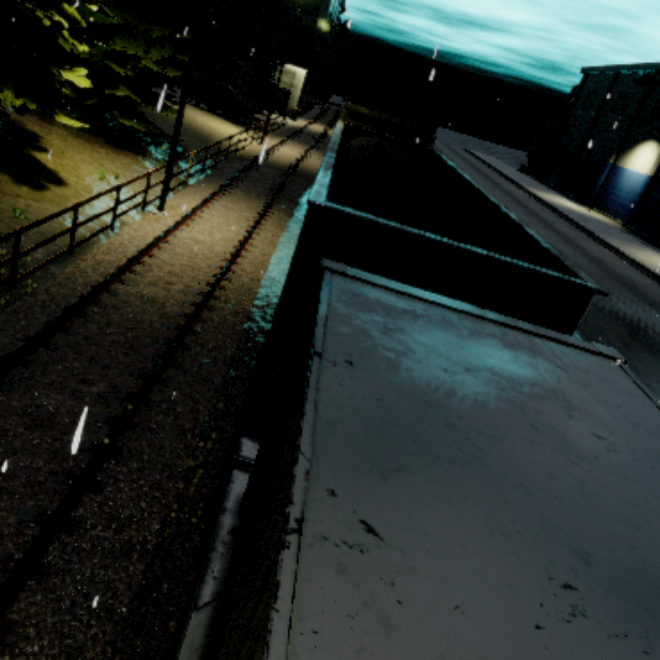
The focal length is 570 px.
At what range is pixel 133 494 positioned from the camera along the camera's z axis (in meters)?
7.29

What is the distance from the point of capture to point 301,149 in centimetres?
4178

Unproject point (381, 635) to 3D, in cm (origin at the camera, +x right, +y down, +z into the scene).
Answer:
(14, 88, 173)

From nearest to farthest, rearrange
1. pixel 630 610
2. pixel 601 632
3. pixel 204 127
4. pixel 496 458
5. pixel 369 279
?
pixel 601 632 → pixel 630 610 → pixel 496 458 → pixel 369 279 → pixel 204 127

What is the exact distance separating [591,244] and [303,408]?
44948 mm

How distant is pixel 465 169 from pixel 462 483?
72.2 meters

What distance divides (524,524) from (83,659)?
4.89 m

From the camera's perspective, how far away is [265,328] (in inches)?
510

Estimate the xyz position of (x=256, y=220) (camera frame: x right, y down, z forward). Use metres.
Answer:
(-2.65, -3.87, 19.84)

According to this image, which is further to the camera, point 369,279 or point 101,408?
point 101,408

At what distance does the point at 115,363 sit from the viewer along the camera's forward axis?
970 centimetres

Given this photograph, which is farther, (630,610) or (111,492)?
(111,492)

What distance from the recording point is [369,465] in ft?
8.02

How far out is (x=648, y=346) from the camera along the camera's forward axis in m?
22.7

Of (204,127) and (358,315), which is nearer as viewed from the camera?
(358,315)

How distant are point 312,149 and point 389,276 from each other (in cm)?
3963

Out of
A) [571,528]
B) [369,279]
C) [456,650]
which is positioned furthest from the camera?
[369,279]

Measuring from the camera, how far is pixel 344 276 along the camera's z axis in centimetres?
459

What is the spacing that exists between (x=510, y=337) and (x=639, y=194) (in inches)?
2517

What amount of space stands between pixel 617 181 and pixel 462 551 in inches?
2861

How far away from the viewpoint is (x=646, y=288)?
33.4 m

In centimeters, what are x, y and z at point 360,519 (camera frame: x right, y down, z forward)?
(10, 68, 213)

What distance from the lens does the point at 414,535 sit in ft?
7.08
